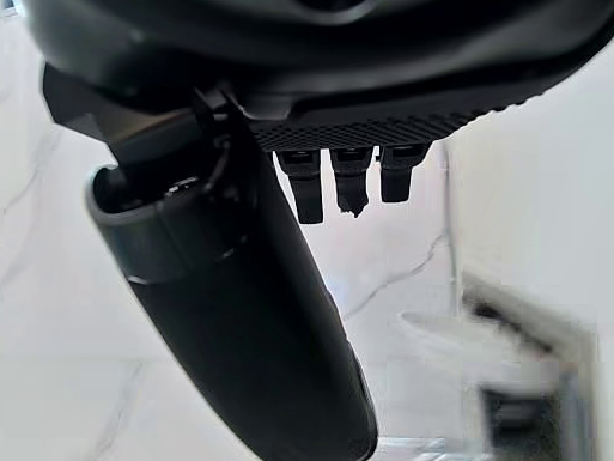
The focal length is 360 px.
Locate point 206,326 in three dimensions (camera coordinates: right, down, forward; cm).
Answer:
(-2.0, 1.9, 7.0)

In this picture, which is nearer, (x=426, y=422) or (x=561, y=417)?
(x=561, y=417)

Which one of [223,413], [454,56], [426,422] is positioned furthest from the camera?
[426,422]

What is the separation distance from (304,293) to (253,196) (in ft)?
0.08

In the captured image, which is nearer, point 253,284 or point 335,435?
point 253,284

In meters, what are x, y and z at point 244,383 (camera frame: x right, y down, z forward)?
(-0.013, 0.033, 0.077)

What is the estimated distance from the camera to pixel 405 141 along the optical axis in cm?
8.8

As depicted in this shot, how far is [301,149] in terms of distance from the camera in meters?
0.09

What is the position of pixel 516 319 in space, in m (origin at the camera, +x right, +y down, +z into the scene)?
(0.217, 0.092, 0.372)

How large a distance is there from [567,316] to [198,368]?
0.894 ft

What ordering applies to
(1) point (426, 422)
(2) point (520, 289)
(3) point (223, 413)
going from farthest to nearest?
(1) point (426, 422) → (2) point (520, 289) → (3) point (223, 413)

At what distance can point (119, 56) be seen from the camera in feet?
0.17

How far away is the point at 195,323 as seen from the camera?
6.9 cm

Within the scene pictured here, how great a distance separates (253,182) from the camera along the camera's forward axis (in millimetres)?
64

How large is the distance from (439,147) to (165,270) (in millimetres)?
699

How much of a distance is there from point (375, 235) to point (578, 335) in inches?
19.31

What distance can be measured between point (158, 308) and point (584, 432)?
11.53 inches

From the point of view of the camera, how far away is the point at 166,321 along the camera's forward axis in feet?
0.23

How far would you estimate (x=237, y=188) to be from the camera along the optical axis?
62 mm

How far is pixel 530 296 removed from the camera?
32.7 centimetres

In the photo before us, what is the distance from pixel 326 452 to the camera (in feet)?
0.29

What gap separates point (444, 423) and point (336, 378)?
0.72m
